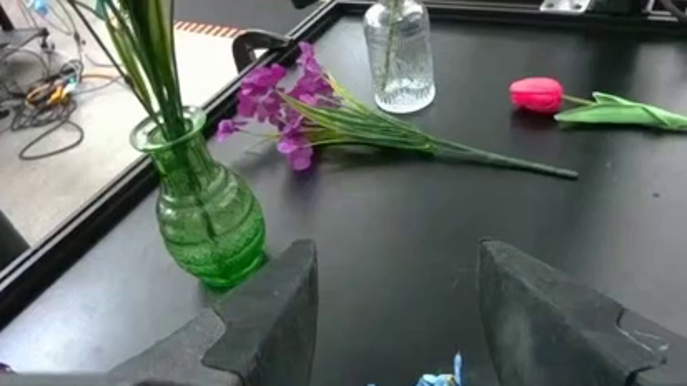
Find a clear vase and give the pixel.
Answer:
[400,55]

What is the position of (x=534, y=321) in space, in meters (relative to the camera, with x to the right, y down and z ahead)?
(0.028, 0.019, 0.079)

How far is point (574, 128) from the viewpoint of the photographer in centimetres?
47.7

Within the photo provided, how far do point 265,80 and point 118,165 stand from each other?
181.7cm

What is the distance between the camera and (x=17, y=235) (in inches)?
53.80

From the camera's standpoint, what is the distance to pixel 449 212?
0.431 m

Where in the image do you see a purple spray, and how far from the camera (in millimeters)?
[298,98], 537 millimeters

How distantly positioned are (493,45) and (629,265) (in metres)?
0.337

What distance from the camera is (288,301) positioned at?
0.251 ft

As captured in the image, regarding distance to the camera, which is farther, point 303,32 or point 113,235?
point 303,32

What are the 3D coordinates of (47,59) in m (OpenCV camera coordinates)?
(-1.672, -0.757, 3.012)

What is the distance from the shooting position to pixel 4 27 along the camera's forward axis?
3177mm

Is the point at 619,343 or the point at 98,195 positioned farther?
the point at 98,195

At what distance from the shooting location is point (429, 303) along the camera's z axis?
37.0cm

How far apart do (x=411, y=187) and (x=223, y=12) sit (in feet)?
9.616

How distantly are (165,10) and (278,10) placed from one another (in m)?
2.830

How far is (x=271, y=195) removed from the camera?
48.9cm

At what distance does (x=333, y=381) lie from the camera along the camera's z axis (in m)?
0.341

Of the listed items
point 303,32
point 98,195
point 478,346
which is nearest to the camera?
point 478,346
